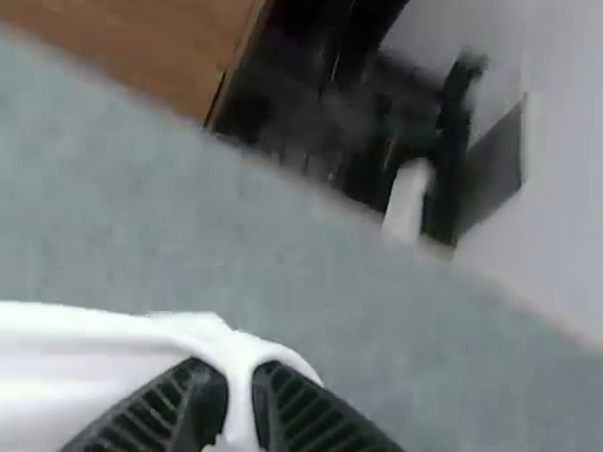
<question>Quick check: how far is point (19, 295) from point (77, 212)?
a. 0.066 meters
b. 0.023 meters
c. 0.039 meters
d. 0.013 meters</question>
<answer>a</answer>
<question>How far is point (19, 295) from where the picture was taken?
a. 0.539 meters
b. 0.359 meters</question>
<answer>b</answer>
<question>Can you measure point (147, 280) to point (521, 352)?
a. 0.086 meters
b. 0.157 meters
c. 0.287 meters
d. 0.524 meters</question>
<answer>c</answer>
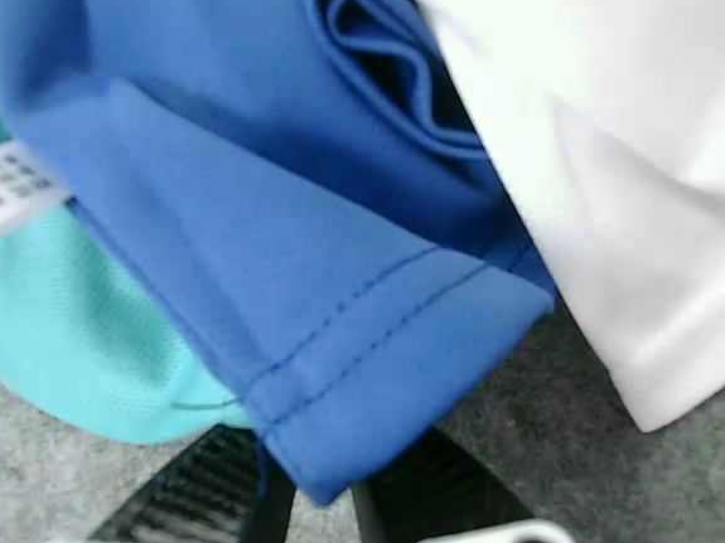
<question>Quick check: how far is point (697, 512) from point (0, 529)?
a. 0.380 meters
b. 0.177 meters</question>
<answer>b</answer>
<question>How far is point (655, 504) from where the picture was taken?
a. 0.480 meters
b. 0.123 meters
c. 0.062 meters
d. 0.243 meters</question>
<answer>b</answer>
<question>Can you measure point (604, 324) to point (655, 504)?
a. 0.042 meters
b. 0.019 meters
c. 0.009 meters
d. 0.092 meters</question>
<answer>a</answer>
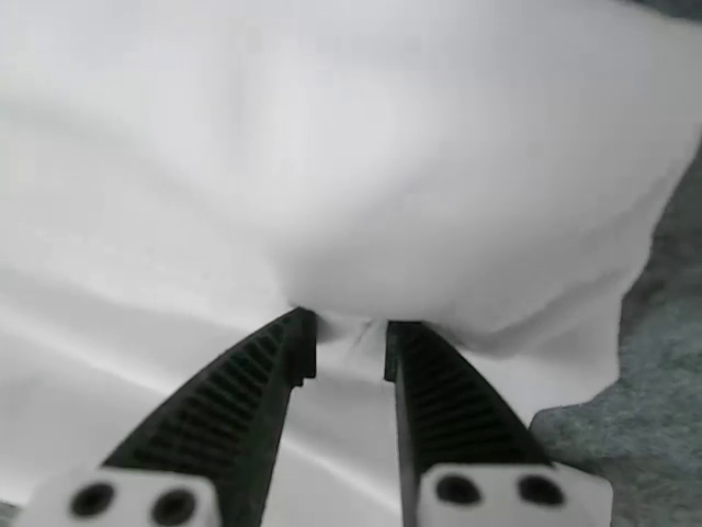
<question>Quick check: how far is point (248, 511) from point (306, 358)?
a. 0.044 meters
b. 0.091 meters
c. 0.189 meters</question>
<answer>a</answer>
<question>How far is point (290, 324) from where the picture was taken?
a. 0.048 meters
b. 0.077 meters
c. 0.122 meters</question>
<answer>c</answer>
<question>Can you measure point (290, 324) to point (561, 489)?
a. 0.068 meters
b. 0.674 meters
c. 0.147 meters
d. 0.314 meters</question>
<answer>a</answer>
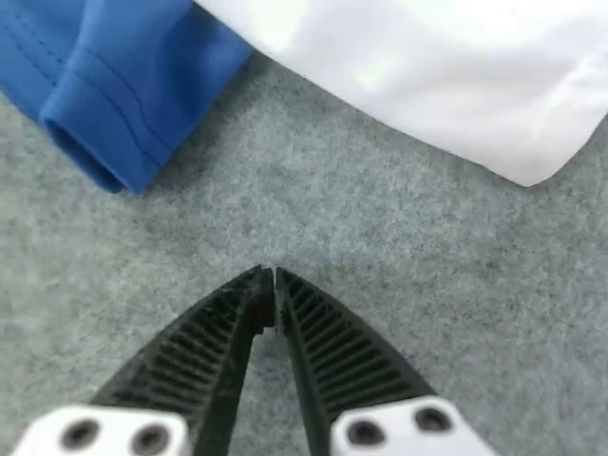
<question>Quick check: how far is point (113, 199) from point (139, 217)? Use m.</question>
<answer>0.009 meters</answer>
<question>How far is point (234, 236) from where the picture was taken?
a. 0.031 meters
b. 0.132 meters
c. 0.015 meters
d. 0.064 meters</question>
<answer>b</answer>
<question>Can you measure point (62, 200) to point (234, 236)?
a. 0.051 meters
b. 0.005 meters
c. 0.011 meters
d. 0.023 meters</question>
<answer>a</answer>
